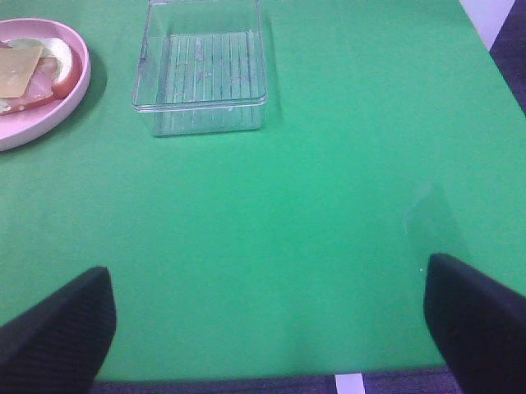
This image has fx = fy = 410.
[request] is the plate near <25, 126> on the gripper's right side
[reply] no
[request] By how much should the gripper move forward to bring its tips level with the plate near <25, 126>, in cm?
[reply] 33.4
